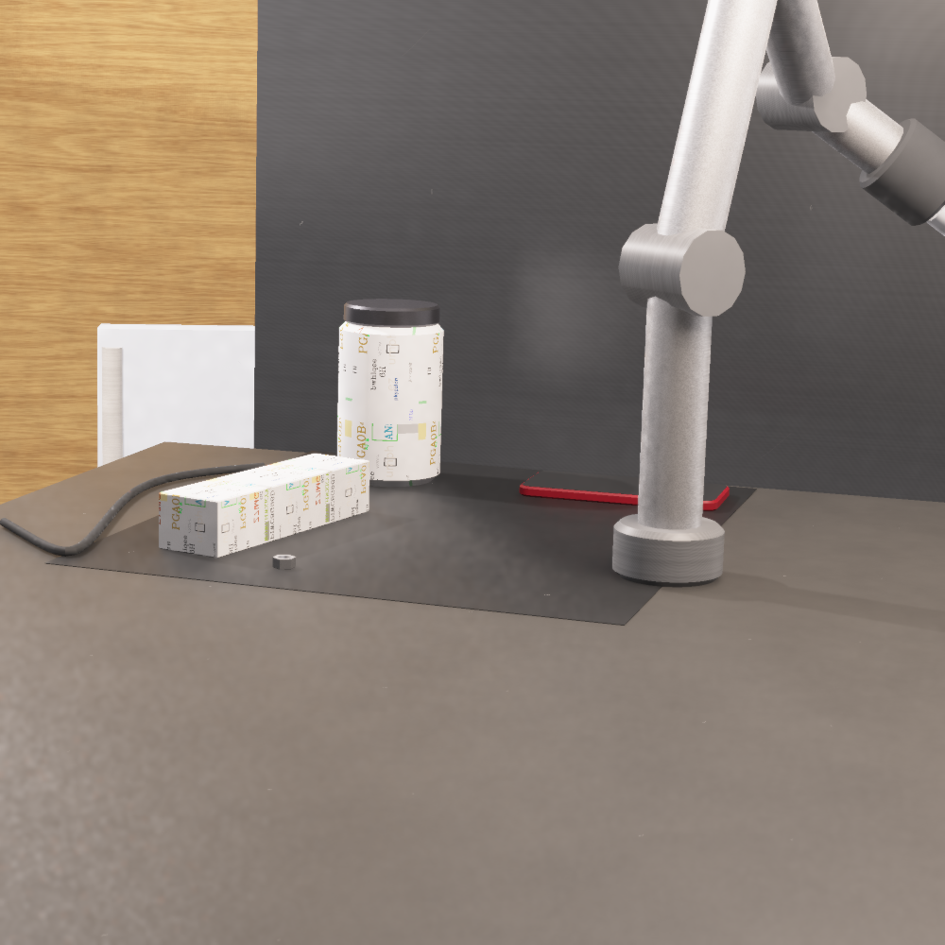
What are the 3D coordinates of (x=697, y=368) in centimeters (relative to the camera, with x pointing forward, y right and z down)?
(128.8, 14.2, -6.6)

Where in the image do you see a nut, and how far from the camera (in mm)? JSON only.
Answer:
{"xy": [283, 561], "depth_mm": 1315}

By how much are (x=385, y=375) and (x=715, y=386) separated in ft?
1.381

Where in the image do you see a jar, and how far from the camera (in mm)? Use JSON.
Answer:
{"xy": [391, 389], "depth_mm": 1577}

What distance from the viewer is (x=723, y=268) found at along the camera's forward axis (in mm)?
1275

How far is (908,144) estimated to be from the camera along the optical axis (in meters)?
1.478

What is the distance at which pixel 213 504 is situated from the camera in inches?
52.59

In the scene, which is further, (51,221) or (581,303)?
(51,221)

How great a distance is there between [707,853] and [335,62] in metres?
1.227

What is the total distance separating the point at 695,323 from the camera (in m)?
1.281

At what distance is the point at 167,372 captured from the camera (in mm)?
2822

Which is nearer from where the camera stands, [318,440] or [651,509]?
[651,509]

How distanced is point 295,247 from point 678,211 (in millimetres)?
754

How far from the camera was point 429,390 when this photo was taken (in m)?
1.592

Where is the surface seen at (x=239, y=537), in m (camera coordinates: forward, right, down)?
(1.360, -0.155, 0.043)

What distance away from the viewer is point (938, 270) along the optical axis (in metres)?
1.808

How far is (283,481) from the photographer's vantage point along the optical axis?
1406 millimetres

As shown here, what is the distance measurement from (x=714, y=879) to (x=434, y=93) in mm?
1208

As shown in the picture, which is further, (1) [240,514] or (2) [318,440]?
(2) [318,440]
